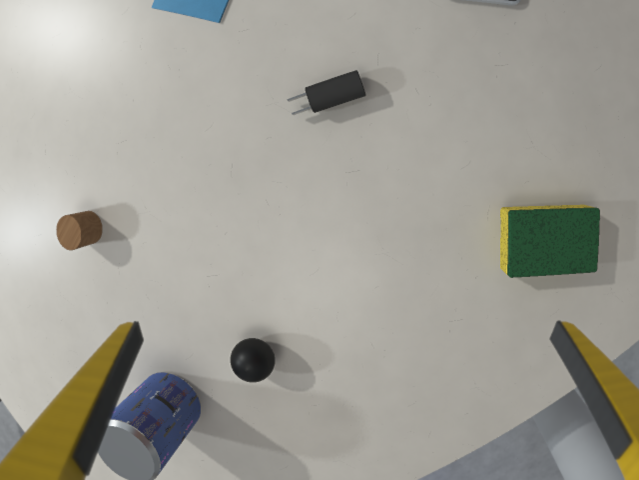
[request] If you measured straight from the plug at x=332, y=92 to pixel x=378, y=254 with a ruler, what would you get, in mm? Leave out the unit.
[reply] 146
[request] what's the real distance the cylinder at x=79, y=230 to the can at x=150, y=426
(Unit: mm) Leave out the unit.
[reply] 201
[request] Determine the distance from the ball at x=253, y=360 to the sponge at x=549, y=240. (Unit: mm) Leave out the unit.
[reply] 279
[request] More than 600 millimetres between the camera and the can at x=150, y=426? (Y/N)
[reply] N.
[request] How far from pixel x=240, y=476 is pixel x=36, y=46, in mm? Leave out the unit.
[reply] 563
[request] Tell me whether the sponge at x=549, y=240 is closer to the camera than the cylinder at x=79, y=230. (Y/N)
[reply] Y.
